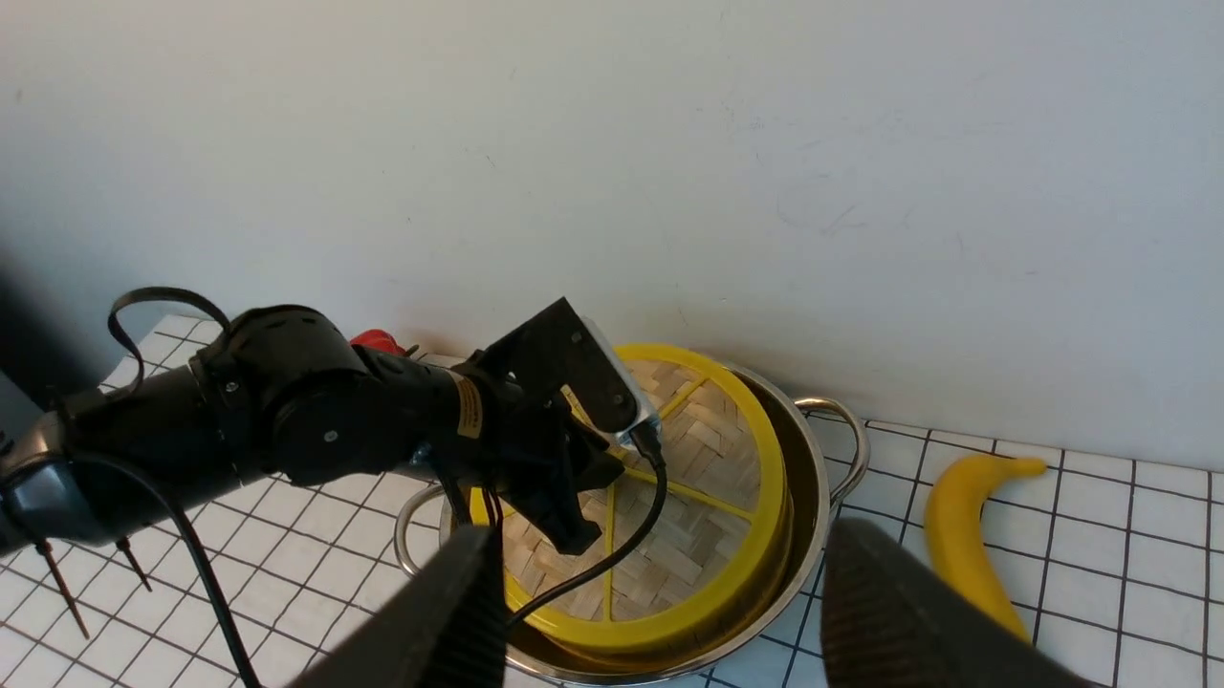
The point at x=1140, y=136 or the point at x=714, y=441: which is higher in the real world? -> the point at x=1140, y=136
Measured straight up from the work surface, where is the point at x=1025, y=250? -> approximately 18.7 centimeters
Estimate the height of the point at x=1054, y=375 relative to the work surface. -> approximately 7.7 centimeters
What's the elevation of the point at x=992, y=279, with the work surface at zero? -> approximately 16.0 centimeters
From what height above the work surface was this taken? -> approximately 57.6 centimeters
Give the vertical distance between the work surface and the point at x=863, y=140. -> approximately 26.4 centimeters
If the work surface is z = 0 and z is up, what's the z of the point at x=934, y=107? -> approximately 28.7 centimeters
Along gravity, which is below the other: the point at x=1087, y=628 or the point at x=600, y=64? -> the point at x=1087, y=628
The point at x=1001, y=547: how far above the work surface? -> approximately 0.0 centimeters
